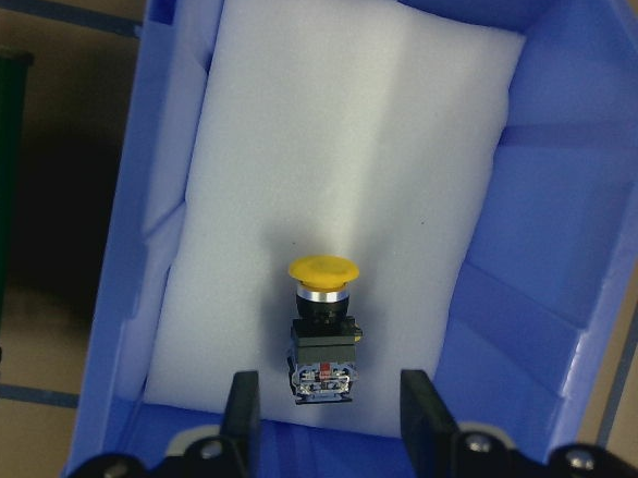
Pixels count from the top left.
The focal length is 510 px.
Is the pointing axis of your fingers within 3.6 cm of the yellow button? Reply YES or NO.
YES
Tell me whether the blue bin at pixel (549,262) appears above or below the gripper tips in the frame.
above
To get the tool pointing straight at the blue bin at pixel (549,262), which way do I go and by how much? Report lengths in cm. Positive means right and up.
(11.0, 2.7)
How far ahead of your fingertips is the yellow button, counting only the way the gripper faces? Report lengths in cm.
11.6
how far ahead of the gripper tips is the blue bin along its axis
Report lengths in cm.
8.4
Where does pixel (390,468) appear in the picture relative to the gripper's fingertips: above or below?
below
